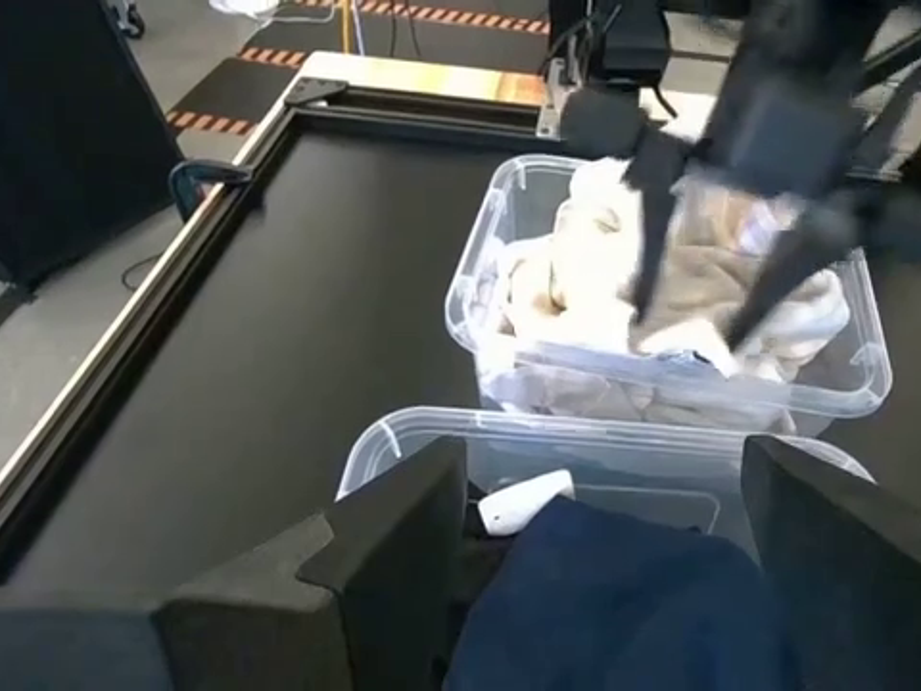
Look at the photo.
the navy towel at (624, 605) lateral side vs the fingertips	Right
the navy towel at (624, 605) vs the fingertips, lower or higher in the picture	Lower
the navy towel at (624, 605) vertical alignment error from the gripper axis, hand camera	6 inches down
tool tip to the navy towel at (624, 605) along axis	5 inches
